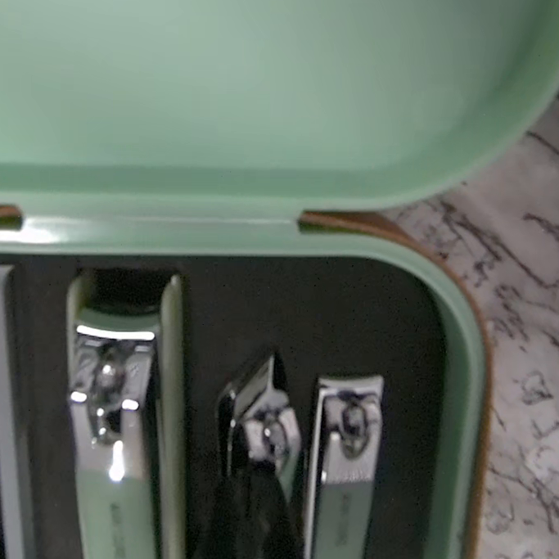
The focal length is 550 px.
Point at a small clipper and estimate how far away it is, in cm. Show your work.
Position in the image: (344, 452)
Edge pixels: (304, 490), (372, 498)
Size in the image = sqrt((372 - 304)^2 + (498 - 490)^2) = 68 px
Real size: about 1.3 cm
Distance from the camera = focal length * real size / size in the image = 550 * 1.3 / 68 = 10.5 cm
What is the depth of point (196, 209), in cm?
7.9
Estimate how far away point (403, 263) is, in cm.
8.6
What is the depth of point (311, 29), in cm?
6.5
